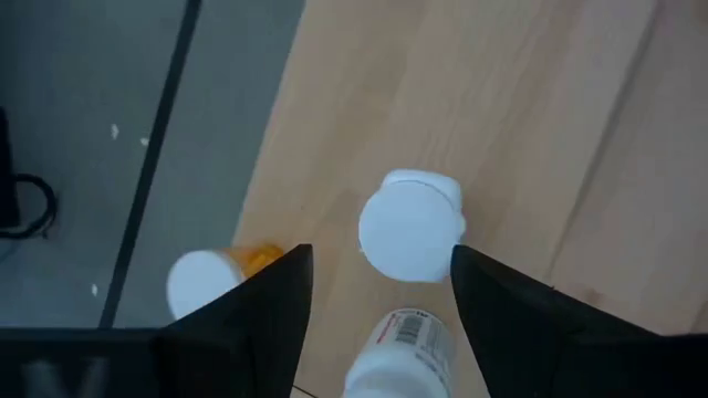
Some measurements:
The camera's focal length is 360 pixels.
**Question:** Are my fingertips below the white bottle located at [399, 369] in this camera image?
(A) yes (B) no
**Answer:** (B)

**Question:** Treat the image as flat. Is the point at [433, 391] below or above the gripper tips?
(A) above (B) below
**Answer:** (B)

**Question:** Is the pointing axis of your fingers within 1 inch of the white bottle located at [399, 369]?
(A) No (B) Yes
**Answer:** (A)

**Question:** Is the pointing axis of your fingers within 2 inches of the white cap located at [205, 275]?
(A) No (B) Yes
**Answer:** (A)

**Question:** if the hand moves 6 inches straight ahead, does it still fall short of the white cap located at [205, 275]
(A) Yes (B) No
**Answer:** (B)

